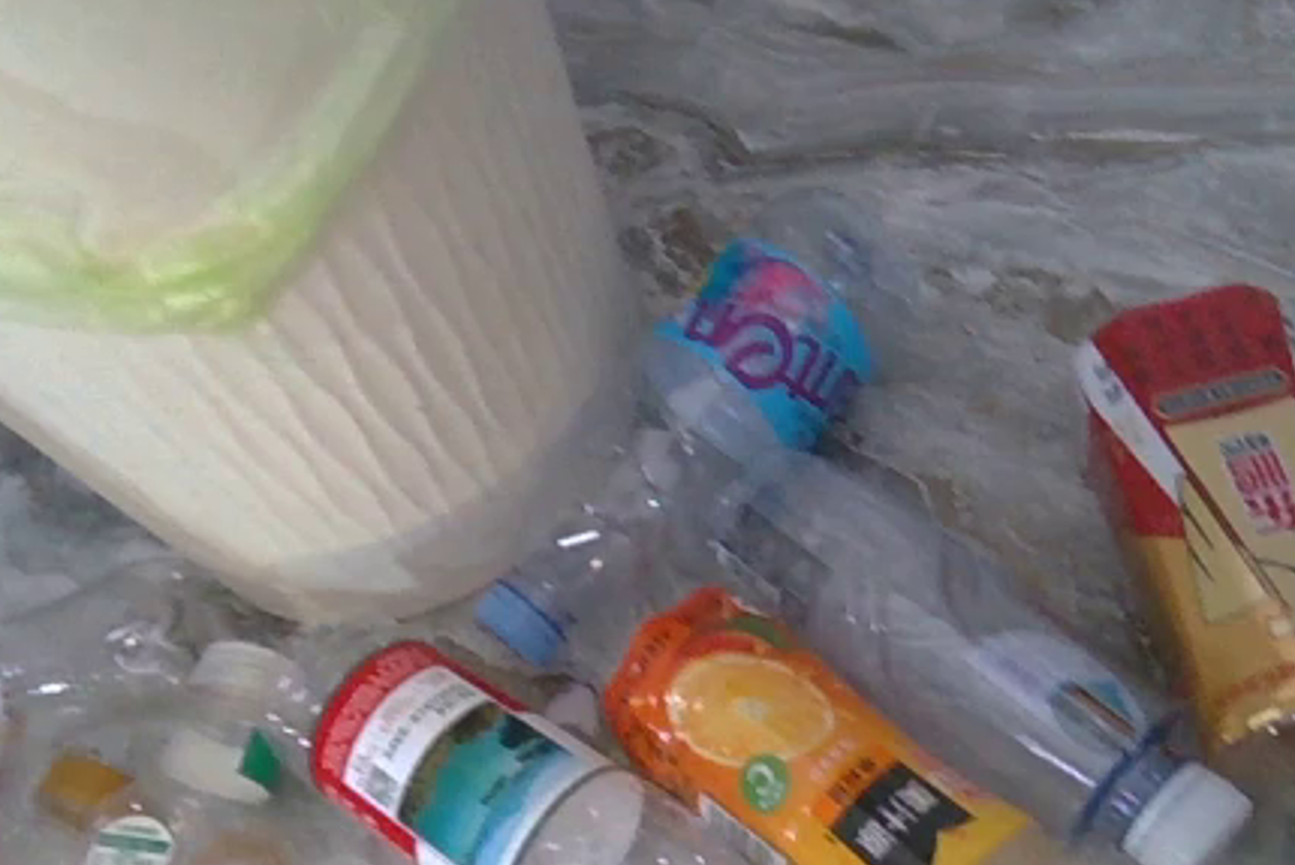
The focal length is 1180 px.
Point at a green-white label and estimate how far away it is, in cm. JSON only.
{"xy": [127, 857], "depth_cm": 37.8}
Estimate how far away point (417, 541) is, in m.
0.420
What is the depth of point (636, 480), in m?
0.405
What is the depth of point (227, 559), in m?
0.426
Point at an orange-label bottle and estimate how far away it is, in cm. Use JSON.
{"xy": [736, 718], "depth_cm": 33.9}
